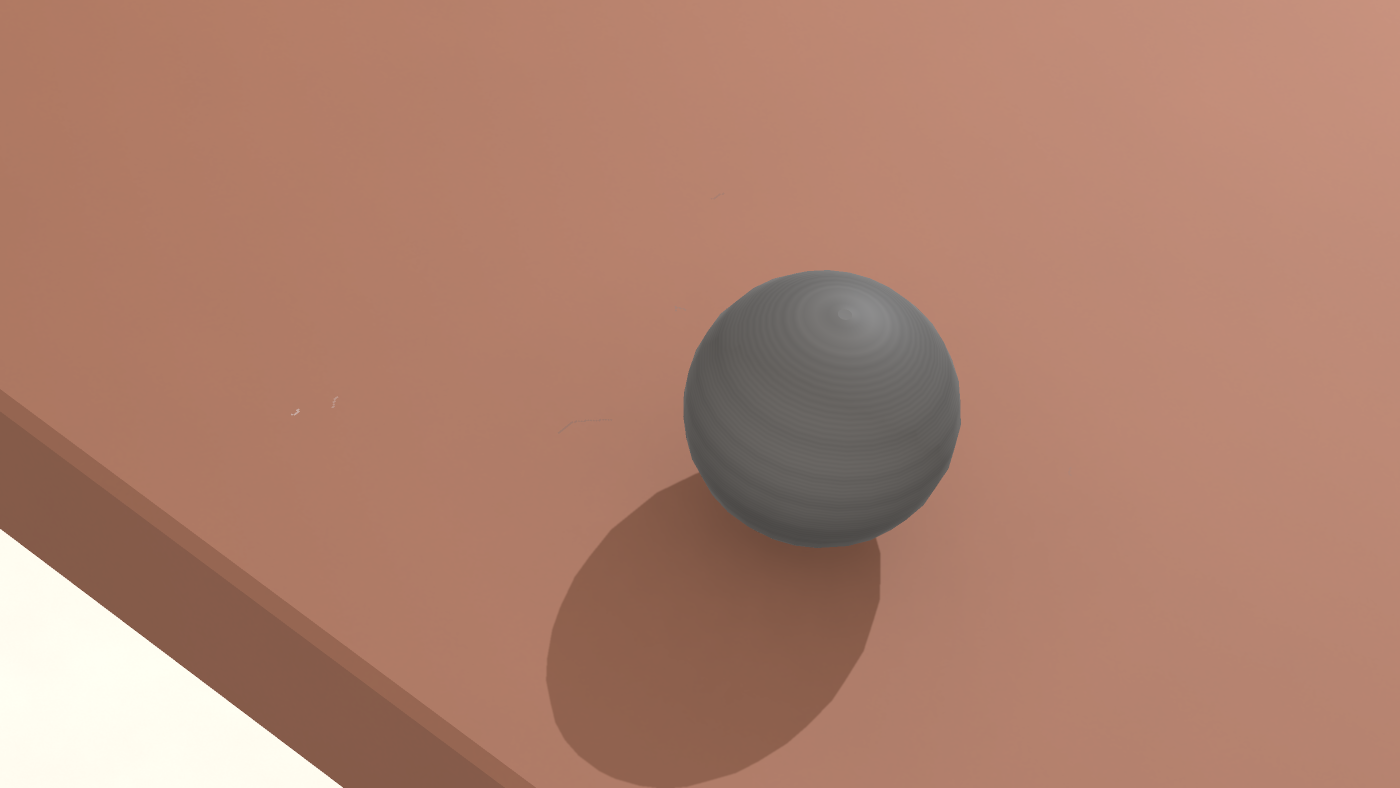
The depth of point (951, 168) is 100.2 centimeters.
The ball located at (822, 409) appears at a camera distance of 91.0 centimeters.
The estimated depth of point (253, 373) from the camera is 94.8 centimeters.
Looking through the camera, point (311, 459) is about 93.8 centimeters away.
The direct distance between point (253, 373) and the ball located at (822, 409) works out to 9.7 centimeters.
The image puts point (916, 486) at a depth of 92.0 centimeters.
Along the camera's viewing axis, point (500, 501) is 93.7 centimeters out.
